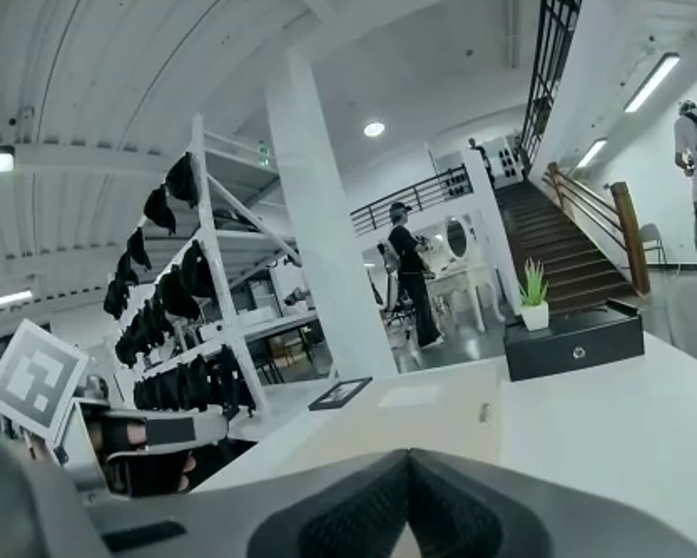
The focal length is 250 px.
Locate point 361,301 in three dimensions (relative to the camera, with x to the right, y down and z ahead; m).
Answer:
(0.070, 0.120, 1.362)

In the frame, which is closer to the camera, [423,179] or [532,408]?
[532,408]

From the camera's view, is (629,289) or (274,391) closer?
(274,391)

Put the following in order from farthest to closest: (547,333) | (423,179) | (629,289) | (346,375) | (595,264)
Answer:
1. (423,179)
2. (595,264)
3. (629,289)
4. (346,375)
5. (547,333)

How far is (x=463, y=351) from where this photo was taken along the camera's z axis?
7.806 ft

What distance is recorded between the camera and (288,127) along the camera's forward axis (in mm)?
1450

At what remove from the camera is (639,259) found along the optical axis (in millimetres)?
1710

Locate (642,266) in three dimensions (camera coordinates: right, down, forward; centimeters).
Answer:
(322.8, -34.7, 168.3)

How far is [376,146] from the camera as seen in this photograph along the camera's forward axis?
7.266 meters

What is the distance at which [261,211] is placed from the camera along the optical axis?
21.895 ft

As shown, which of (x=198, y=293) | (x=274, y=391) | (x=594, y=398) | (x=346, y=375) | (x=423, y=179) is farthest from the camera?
(x=423, y=179)

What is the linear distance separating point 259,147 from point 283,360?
4.526 m

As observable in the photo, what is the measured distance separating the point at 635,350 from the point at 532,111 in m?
6.640

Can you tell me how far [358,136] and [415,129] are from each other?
1597 millimetres

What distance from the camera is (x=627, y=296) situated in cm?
181.8

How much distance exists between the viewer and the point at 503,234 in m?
2.625

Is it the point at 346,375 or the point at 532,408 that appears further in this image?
the point at 346,375

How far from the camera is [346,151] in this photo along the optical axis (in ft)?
23.654

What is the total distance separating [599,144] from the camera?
2.928 meters

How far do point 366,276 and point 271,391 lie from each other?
1.002 metres

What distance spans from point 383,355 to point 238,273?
3.832 ft

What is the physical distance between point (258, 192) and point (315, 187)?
56.7 cm

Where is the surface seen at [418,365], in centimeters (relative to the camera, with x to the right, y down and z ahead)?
(74.0, 92.4, 253.0)
